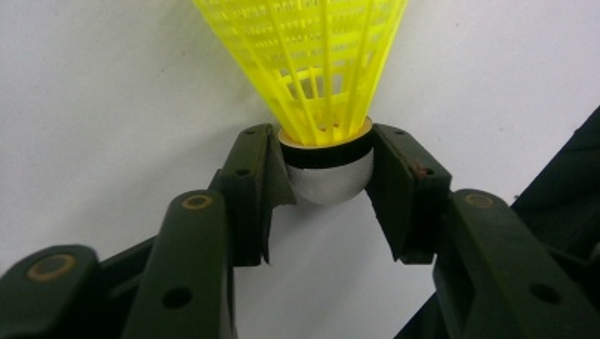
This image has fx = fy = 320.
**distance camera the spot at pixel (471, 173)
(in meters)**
About 0.125 meters

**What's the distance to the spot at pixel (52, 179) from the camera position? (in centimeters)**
About 9.5 centimeters

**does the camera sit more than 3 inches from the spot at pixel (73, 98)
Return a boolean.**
True

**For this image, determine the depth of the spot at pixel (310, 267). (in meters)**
About 0.118 meters

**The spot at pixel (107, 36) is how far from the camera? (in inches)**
About 3.6 inches

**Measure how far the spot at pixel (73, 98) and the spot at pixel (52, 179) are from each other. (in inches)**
About 1.0 inches

